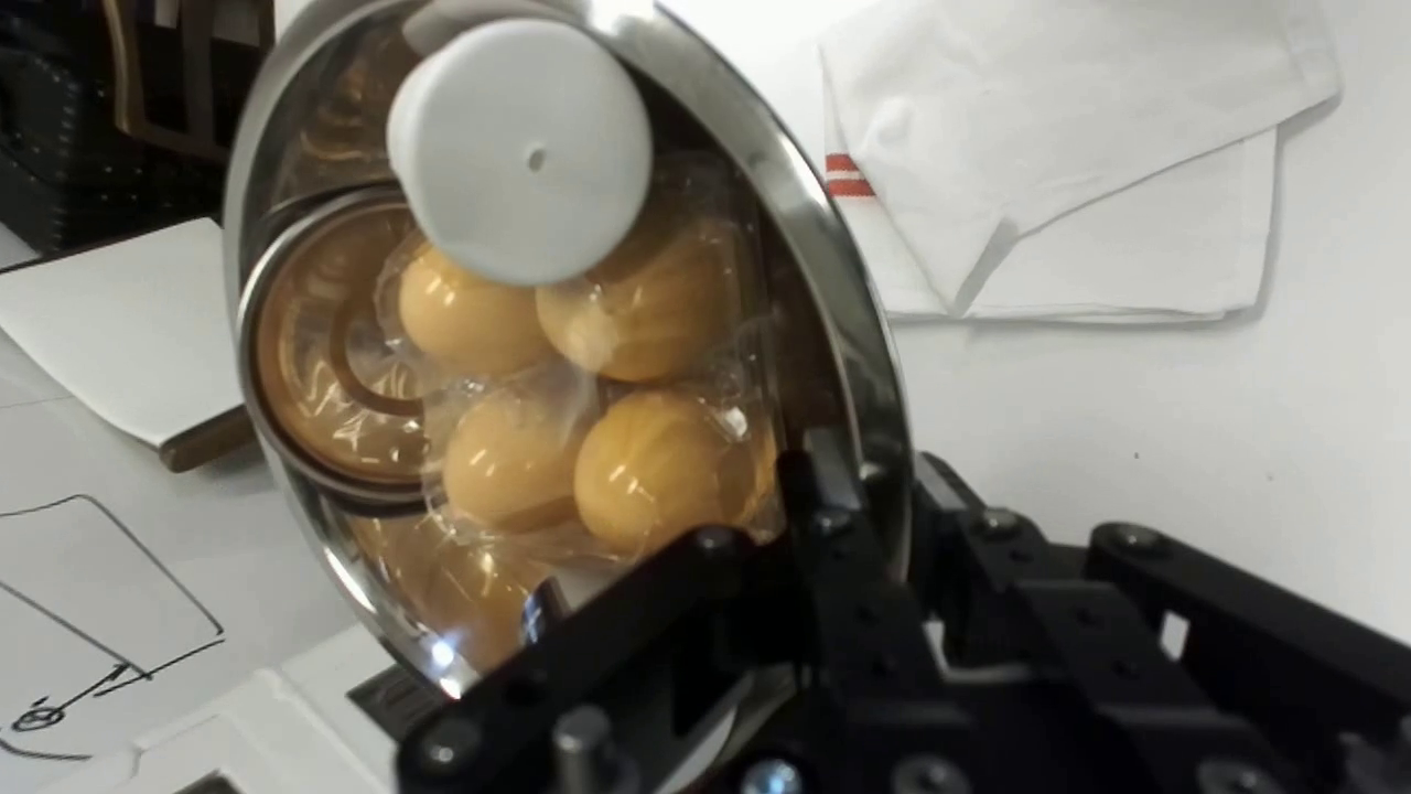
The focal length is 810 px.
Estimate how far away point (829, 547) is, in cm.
12.0
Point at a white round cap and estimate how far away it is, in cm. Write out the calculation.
Position in the image: (516, 122)
Endpoints: (414, 217), (634, 86)
Apparent span = √((634 − 414)² + (217 − 86)²) = 256 px
Physical span ≈ 4.5 cm
Distance from the camera = focal length × physical span / apparent span = 810 × 4.5 / 256 = 14.2 cm
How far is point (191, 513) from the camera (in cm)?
85.8
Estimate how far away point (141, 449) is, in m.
0.913
